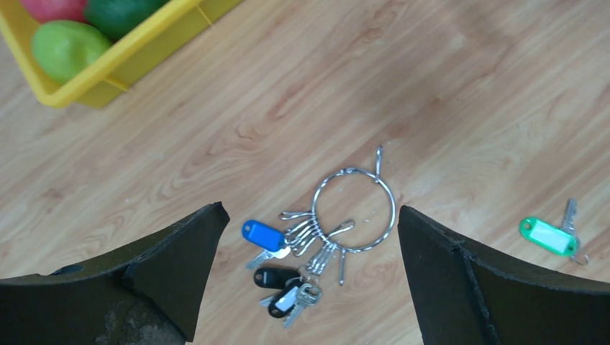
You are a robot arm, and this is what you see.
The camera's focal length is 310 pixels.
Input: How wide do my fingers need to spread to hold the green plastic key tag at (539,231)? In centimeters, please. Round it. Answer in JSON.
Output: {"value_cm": 2}
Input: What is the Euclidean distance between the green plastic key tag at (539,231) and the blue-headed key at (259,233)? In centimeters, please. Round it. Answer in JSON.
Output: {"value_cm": 27}
